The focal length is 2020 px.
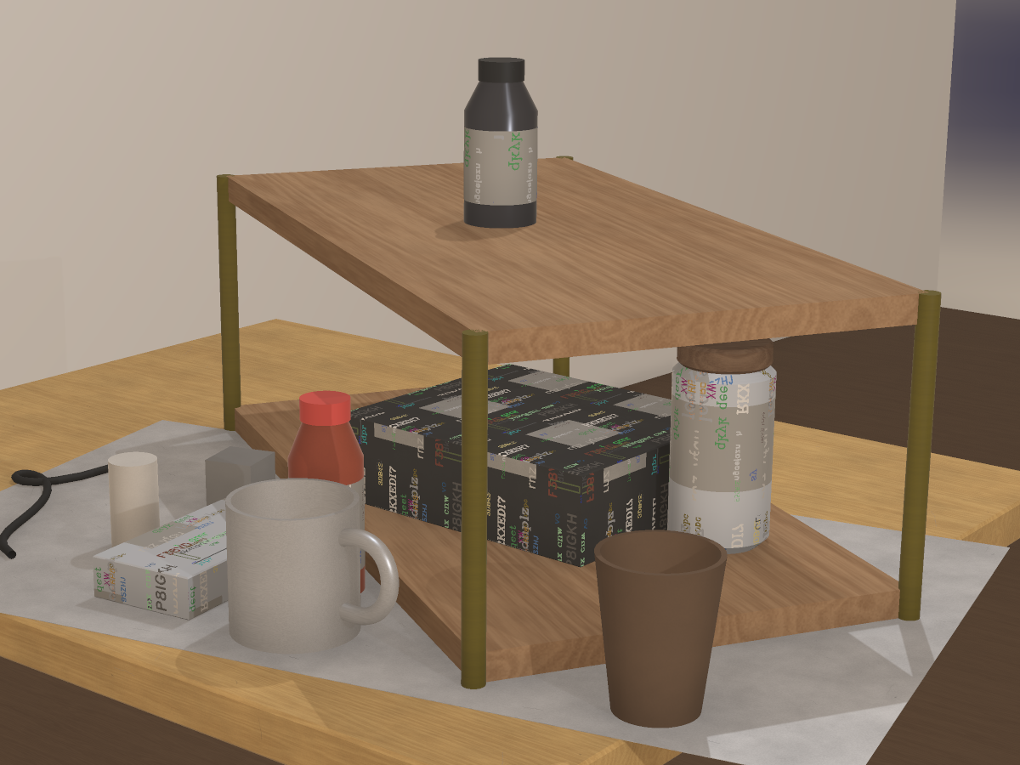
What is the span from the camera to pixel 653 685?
102.1 centimetres

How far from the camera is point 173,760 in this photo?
3.01m

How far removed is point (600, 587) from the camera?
3.367 feet

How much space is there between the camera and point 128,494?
4.131ft

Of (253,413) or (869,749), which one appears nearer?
(869,749)

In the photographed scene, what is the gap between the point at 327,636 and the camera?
3.684 feet

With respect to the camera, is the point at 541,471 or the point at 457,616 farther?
the point at 541,471

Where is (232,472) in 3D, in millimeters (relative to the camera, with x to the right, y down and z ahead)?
(-184, 60, 1341)

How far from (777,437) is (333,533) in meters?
0.52

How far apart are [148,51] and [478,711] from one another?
2.92 metres

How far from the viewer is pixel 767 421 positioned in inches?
47.75

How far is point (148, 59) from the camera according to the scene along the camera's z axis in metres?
3.78

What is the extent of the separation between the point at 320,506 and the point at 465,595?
0.14m

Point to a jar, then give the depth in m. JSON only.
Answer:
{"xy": [722, 442], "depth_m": 1.203}

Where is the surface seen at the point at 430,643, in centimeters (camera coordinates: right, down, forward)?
(-4.5, 14.7, 113.4)

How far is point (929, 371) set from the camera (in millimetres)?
1134

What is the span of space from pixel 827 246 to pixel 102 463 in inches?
172.05

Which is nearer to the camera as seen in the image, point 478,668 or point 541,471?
point 478,668
